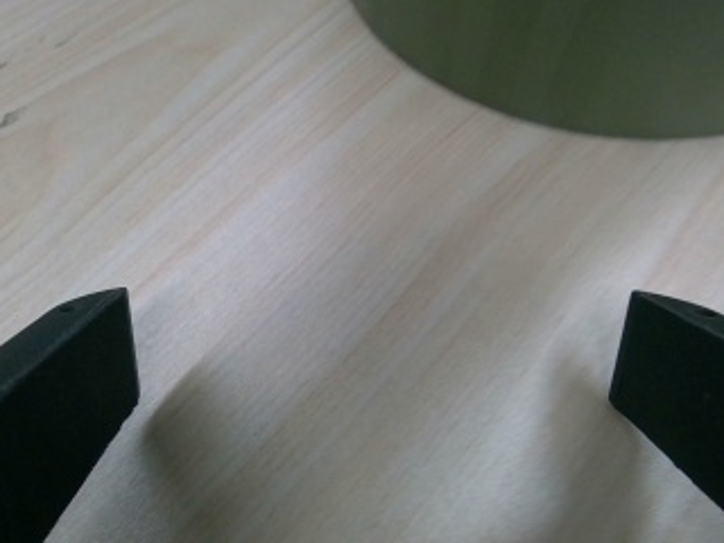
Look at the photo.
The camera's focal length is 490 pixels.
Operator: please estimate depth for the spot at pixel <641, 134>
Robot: About 129 mm.
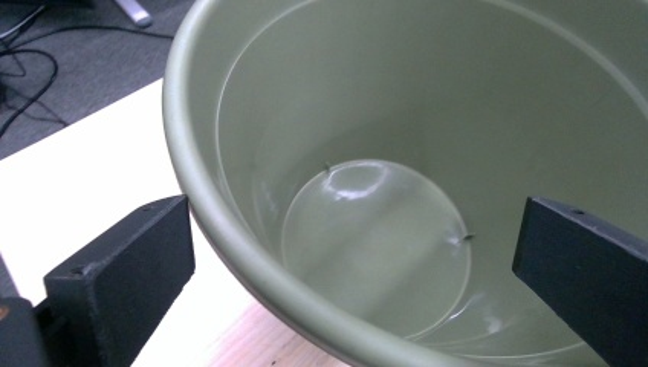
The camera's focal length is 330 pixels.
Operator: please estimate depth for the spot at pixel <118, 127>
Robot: About 349 mm.
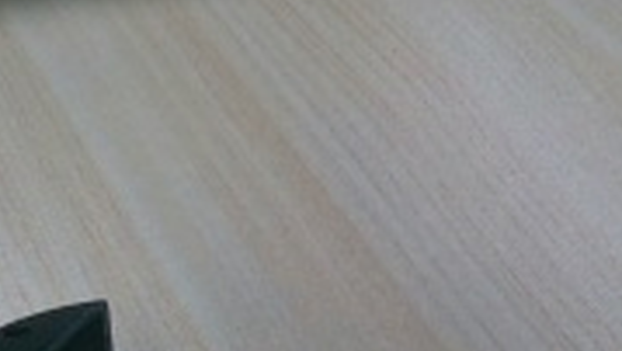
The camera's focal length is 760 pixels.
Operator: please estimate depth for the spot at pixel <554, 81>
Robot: About 162 mm.
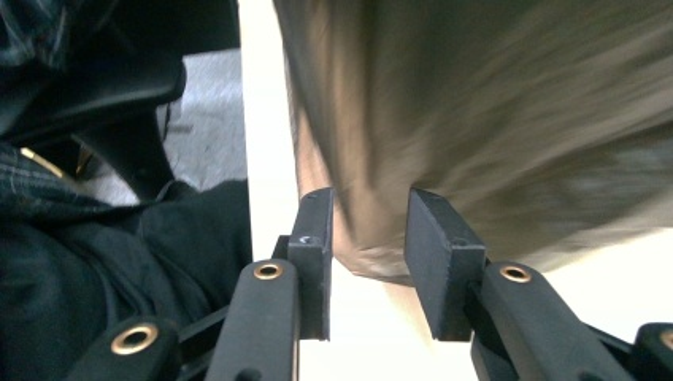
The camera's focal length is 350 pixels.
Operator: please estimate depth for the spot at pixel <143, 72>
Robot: About 371 mm.
